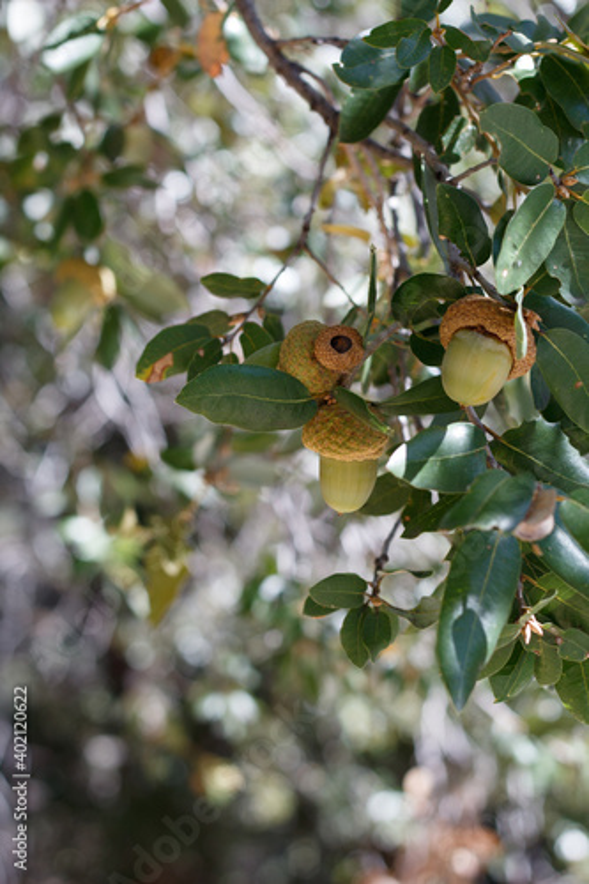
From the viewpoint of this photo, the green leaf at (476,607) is 24.5 centimetres away.
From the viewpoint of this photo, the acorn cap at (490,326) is 27.7 centimetres away.
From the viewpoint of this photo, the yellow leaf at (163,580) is 51.9 centimetres away.
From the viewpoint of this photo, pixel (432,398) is 29.1 centimetres away.
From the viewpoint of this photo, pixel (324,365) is 29.8 centimetres away.
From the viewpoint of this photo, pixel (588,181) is 28.0 centimetres away.
